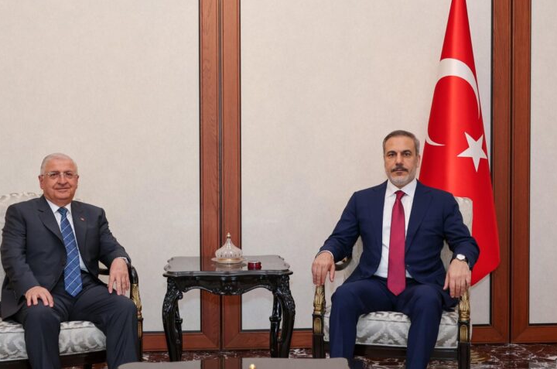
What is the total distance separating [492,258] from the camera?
4.34 metres

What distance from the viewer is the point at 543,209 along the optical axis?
15.8 ft

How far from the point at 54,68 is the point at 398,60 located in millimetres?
2272

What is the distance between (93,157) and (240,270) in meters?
1.46

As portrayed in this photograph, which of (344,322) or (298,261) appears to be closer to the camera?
(344,322)

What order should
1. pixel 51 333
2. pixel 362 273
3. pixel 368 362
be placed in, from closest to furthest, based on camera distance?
pixel 51 333
pixel 362 273
pixel 368 362

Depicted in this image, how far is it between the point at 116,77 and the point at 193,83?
501 millimetres

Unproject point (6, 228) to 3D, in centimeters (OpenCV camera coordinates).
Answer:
(-133, 22, 331)

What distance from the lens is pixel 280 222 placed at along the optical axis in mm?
4620

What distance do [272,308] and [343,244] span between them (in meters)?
1.06

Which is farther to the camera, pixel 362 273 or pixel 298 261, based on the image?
pixel 298 261

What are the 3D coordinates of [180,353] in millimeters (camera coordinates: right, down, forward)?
(-530, 917, 3723)

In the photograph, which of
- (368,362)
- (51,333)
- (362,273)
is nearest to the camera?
(51,333)

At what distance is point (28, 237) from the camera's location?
10.9 ft

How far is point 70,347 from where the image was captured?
3047 millimetres

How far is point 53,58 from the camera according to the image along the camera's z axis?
4.41m

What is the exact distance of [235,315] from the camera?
4586mm

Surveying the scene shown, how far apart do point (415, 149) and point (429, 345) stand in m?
1.03

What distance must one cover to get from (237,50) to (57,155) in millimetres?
1568

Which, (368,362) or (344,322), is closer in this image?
(344,322)

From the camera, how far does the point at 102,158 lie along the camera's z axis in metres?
4.47

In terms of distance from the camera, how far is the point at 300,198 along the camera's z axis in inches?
182

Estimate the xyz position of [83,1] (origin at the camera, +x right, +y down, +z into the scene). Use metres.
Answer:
(-1.27, -1.19, 4.44)
